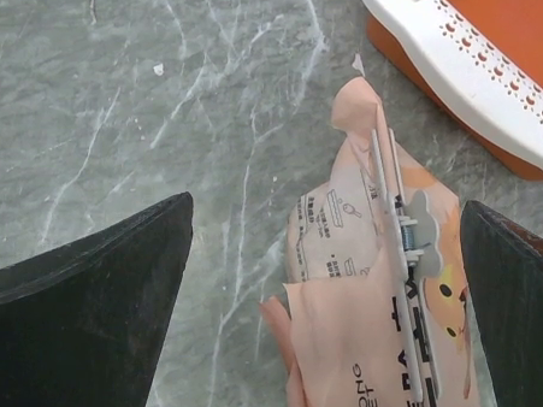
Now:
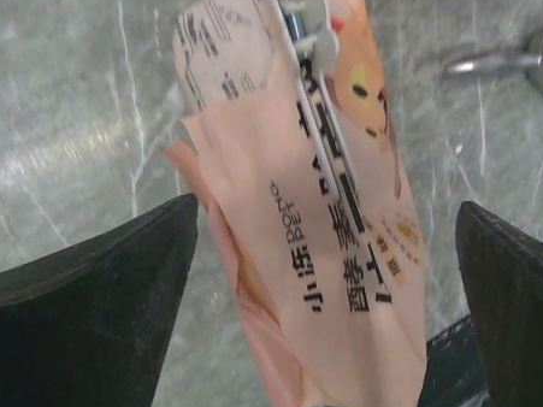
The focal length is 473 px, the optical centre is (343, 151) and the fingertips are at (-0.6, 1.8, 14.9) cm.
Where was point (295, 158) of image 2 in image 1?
[382, 347]
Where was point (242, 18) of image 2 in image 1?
[356, 211]
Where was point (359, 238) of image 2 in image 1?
out of view
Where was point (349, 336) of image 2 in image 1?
out of view
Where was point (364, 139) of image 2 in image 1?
[445, 338]
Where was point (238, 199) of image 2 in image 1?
[320, 370]
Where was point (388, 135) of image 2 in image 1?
[464, 335]
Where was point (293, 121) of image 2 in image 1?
[386, 312]
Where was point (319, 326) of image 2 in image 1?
out of view
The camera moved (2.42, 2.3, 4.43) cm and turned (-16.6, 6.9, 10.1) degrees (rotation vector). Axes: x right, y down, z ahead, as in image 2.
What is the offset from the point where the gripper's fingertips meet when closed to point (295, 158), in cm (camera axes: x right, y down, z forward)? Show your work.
Match in image 1: (382, 347)
Lens distortion: small
Without the rotation = (382, 347) rotated by (16.6, -6.9, -10.1) degrees = (344, 196)
Parallax in x = 344 - 295 = 49 px
Pixels from centre = 344 - 343 = 1 px
Depth = (focal length · move right - pixels from centre · move ahead) / parallax = (473 · 2.42 - 1 · 4.43) / 49 = (1144.66 - 4.43) / 49 = 1140.23 / 49 = 23.3 cm
Right of the camera = (x - centre x) · depth / focal length = (295 - 343) · 23.3 / 473 = -2.4 cm
Down from the camera = (y - centre y) · depth / focal length = (158 - 151) · 23.3 / 473 = 0.3 cm
Offset = (right, down, depth) - fingertips = (-2.4, 0.3, 23.3) - (-0.6, 1.8, 14.9) = (-1.8, -1.5, 8.4) cm
If I closed now, would that point be between the fingertips? no
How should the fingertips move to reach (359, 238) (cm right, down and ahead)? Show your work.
Match in image 1: out of view, so can't triangulate
Estimated depth ≈ 19.8 cm
Right of the camera = (x - centre x) · depth / focal length = (359 - 343) · 19.8 / 473 = 0.7 cm
Down from the camera = (y - centre y) · depth / focal length = (238 - 151) · 19.8 / 473 = 3.6 cm
Offset = (right, down, depth) - fingertips = (0.7, 3.6, 19.8) - (-0.6, 1.8, 14.9) = (1.3, 1.8, 4.9) cm
If I closed now, would that point be between the fingertips? no
